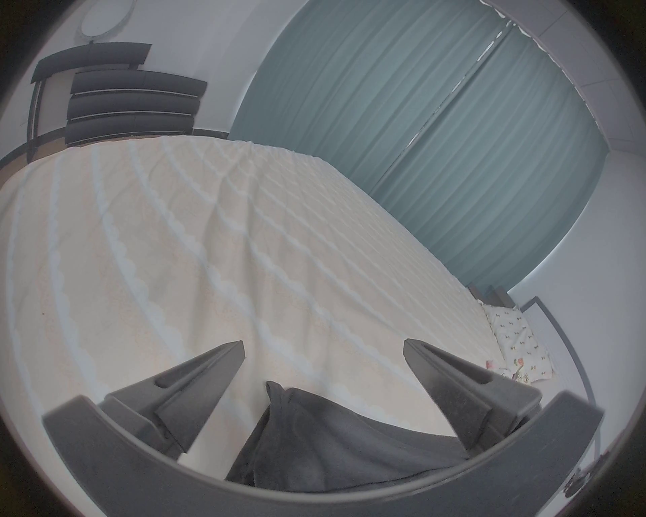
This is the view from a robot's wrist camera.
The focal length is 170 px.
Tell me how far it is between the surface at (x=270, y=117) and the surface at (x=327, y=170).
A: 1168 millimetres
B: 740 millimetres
A
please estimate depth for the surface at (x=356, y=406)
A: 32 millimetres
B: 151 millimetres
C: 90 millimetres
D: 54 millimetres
B
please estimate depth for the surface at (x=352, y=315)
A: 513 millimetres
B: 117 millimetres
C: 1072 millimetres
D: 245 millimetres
D
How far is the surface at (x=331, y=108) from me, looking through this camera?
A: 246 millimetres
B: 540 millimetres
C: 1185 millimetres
C
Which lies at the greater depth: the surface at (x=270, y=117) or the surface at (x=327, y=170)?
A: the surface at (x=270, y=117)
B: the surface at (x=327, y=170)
A
